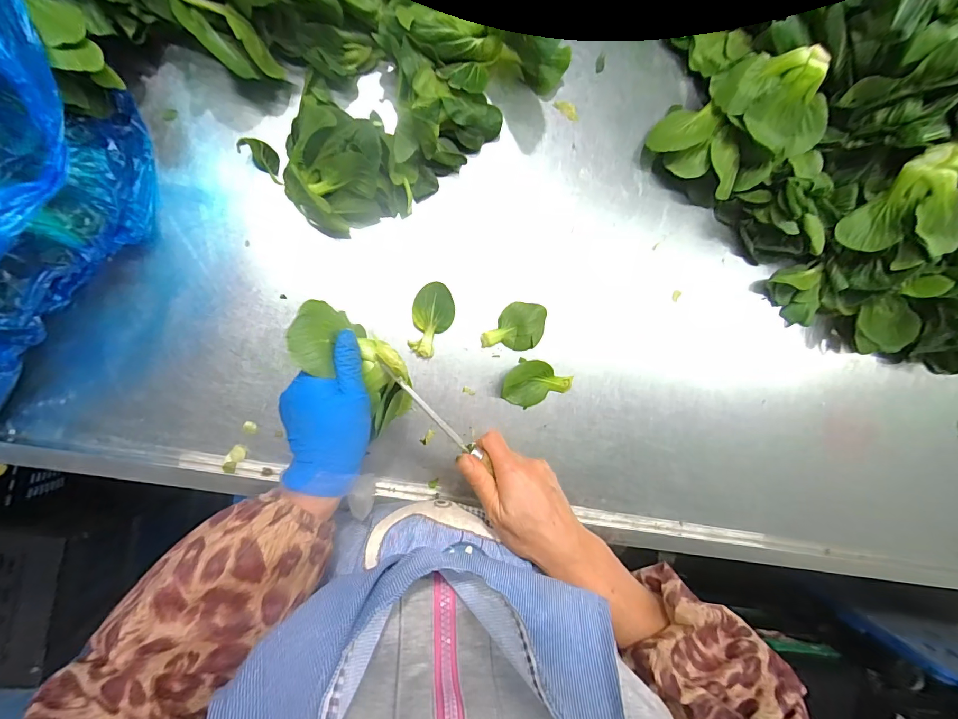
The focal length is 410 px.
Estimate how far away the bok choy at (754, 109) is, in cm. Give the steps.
Endpoints: (644, 147), (826, 100)
Physical span: about 19.9 cm
Span in pixels = sqrt((826 - 644)^2 + (147 - 100)^2) = 188 px
Distance from the camera = focal length * physical span / span in pixels = 410 * 19.9 / 188 = 43.4 cm
